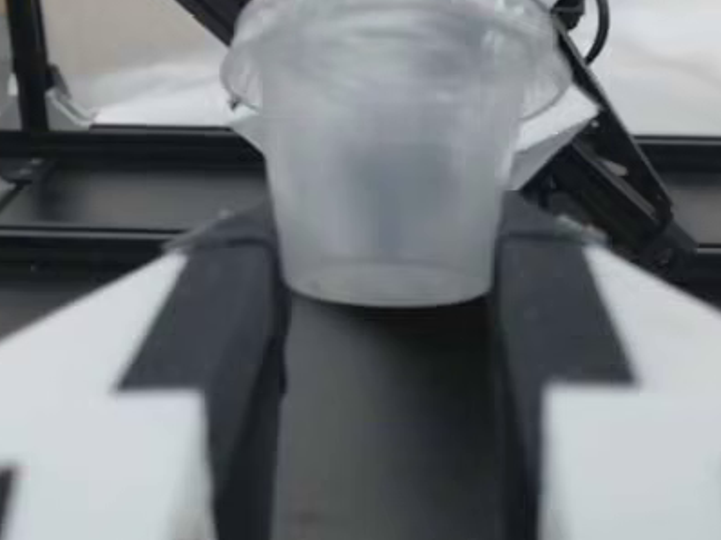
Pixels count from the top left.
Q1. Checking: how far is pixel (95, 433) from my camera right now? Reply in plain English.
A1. About 2.7 in.

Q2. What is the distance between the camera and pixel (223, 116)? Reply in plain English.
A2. It's 34.4 in away.

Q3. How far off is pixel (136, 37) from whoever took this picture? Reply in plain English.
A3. Depth: 34.2 in.

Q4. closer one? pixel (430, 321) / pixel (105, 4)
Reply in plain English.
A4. Pixel (430, 321) is in front.

